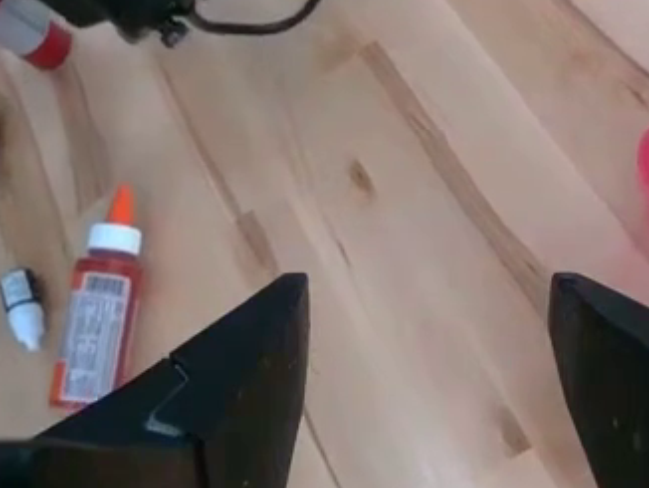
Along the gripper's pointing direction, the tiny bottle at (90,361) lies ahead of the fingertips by 177 mm.
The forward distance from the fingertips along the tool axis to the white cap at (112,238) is 220 mm.
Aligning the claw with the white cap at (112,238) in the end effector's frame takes 155 mm left and 86 mm down.
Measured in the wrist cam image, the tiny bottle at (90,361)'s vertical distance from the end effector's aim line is 134 mm down.
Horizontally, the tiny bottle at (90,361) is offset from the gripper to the left.
